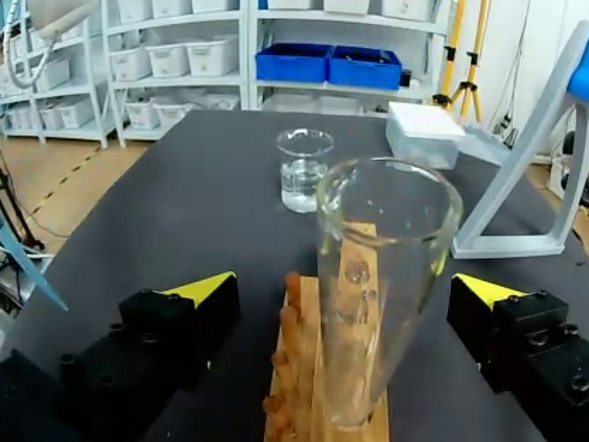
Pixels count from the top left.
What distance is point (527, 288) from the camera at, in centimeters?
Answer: About 23.9 centimeters from the camera.
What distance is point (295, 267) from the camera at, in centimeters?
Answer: About 29.7 centimeters from the camera.
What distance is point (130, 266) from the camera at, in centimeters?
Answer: About 29.3 centimeters from the camera.
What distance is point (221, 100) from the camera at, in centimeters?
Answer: About 192.5 centimeters from the camera.
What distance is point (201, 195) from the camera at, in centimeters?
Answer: About 39.0 centimeters from the camera.
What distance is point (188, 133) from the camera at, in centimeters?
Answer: About 54.0 centimeters from the camera.
